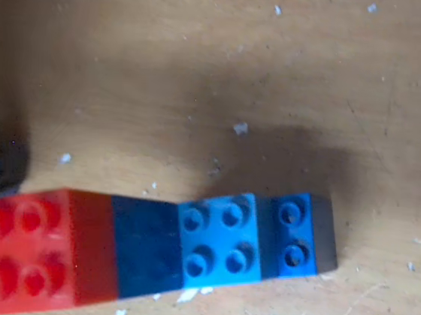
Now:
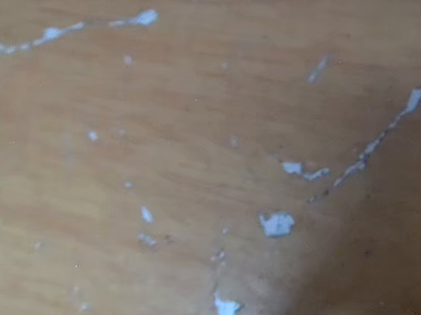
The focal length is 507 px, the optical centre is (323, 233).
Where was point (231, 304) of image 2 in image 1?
out of view
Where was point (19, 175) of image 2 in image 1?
out of view
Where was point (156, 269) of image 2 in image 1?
out of view
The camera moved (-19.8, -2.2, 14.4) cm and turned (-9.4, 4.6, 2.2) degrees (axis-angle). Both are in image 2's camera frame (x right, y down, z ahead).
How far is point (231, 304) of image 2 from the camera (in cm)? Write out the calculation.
Match in image 1: out of view, so can't triangulate
Depth ≈ 12.9 cm
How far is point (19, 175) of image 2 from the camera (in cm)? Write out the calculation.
Match in image 1: out of view, so can't triangulate
Depth ≈ 13.4 cm
